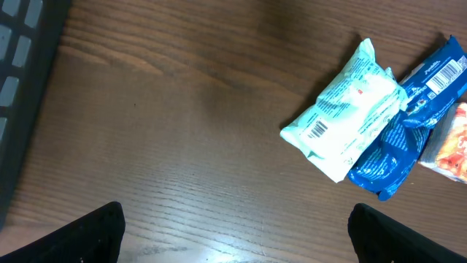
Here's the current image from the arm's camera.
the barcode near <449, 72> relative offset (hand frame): 21.9 cm right, 2.1 cm up, 17.1 cm forward.
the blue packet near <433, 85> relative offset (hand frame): 20.3 cm right, 1.0 cm up, 16.6 cm forward.
